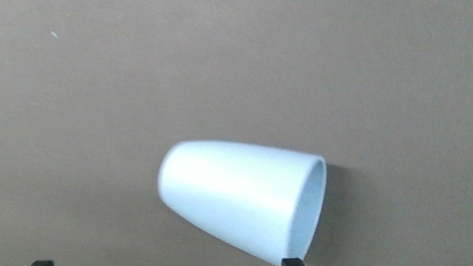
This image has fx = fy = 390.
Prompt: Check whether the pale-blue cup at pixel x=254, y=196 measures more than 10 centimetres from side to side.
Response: nope

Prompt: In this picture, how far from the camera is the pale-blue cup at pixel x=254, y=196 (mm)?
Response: Approximately 237 millimetres.

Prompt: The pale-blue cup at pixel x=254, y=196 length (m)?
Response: It's about 0.117 metres long.

